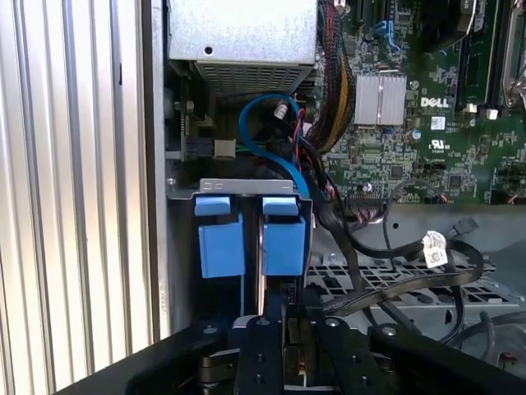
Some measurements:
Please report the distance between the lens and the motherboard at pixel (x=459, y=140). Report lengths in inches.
I'd estimate 11.6 in.
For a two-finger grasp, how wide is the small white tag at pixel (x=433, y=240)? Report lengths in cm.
The small white tag at pixel (x=433, y=240): about 1.3 cm.
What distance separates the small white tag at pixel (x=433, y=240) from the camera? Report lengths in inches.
7.6 in from the camera.
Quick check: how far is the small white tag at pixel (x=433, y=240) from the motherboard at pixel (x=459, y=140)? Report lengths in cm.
Looks like 15.1 cm.
